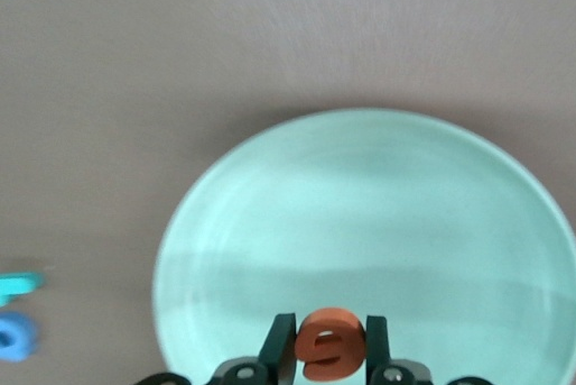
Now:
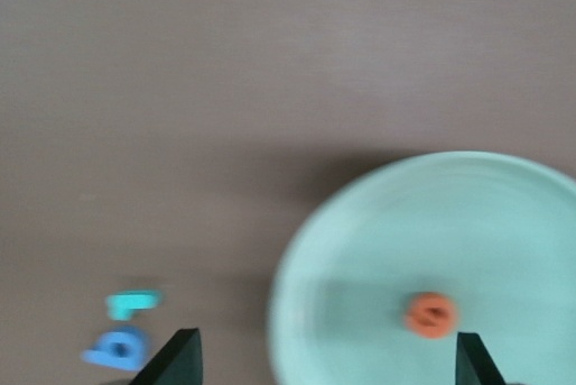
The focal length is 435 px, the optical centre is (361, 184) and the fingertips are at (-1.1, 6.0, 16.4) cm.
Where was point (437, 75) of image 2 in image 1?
[339, 18]
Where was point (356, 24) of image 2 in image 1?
out of view
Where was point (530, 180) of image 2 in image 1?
[447, 142]
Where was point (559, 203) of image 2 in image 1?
[483, 169]
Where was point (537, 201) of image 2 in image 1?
[458, 166]
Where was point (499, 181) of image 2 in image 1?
[414, 143]
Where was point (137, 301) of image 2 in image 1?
[13, 285]
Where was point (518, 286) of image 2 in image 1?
[437, 260]
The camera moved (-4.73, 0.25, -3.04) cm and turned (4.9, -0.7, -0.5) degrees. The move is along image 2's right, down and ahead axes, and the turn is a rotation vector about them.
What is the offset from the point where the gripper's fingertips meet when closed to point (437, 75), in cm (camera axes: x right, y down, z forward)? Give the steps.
In image 1: (339, 18)
Lens distortion: small
Corrected for the turn = (339, 18) rotated by (-4.9, 0.7, 0.5) degrees = (346, 59)
Shift in x = 346 - 437 = -91 px
Pixels from centre = 346 - 361 = -15 px
Depth = (focal length * move right - pixels from centre * move ahead) / shift = (435 * (-4.73) - (-15) * (-3.04)) / (-91) = (-2057.55 - 45.6) / (-91) = -2103.15 / (-91) = 23.1 cm
Right of the camera = (x - centre x) * depth / focal length = (437 - 361) * 23.1 / 435 = 4.0 cm
Down from the camera = (y - centre y) * depth / focal length = (75 - 184) * 23.1 / 435 = -5.8 cm
From the fingertips = (right, down, depth) - fingertips = (4.0, -5.8, 23.1) - (-1.1, 6.0, 16.4) = (5.1, -11.8, 6.7) cm
If I closed now, would that point be between the fingertips? no
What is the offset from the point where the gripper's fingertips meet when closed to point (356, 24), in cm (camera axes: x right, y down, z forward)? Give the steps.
In image 1: out of view, so can't triangulate
Depth by eye ~ 22.6 cm
Right of the camera = (x - centre x) * depth / focal length = (356 - 361) * 22.6 / 435 = -0.3 cm
Down from the camera = (y - centre y) * depth / focal length = (24 - 184) * 22.6 / 435 = -8.3 cm
From the fingertips = (right, down, depth) - fingertips = (-0.3, -8.3, 22.6) - (-1.1, 6.0, 16.4) = (0.8, -14.3, 6.2) cm
If I closed now, would that point be between the fingertips? no
